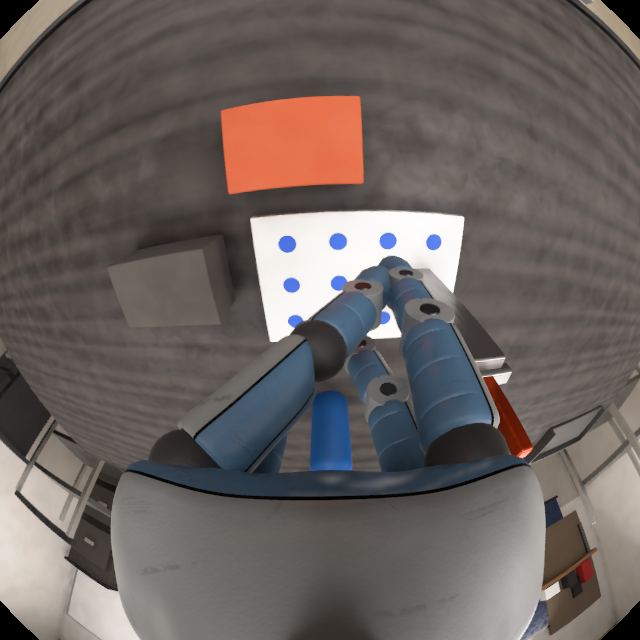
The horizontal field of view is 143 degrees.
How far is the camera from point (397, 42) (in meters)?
0.135

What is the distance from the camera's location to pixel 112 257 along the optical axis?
25.6 cm

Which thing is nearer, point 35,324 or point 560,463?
point 35,324

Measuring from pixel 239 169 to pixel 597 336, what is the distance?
0.704 metres

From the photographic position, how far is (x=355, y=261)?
25.4 centimetres

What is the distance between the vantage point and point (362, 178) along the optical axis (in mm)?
177

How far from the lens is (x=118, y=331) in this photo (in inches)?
12.60

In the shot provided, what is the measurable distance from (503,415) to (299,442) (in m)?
0.415

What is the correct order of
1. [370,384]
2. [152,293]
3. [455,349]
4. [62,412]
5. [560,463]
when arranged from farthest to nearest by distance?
[560,463], [62,412], [152,293], [370,384], [455,349]

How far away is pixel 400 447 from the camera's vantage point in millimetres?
76

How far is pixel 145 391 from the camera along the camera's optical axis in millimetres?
393

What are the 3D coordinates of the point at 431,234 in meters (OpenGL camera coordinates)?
(0.114, 0.087, -0.235)

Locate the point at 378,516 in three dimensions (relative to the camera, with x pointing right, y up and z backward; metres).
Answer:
(0.007, -0.025, -0.025)

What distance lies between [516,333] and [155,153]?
53.5 cm

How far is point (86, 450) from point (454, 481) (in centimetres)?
130.5

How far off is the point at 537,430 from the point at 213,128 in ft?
3.062

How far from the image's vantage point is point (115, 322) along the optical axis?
31.1 centimetres

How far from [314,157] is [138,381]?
0.456 meters

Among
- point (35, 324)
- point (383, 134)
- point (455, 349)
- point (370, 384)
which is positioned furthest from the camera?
point (35, 324)

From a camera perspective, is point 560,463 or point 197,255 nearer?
point 197,255

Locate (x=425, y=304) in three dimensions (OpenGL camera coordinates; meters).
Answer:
(0.036, 0.005, -0.082)

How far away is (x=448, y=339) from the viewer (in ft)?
0.211

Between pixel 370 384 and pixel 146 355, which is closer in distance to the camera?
pixel 370 384
